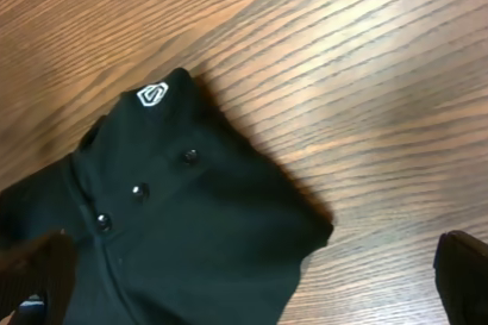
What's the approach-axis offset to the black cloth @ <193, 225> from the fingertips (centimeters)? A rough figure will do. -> 14 centimeters
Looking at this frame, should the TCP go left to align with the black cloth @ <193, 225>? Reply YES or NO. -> YES
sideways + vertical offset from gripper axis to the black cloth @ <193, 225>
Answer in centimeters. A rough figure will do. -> 4 centimeters left, 11 centimeters down
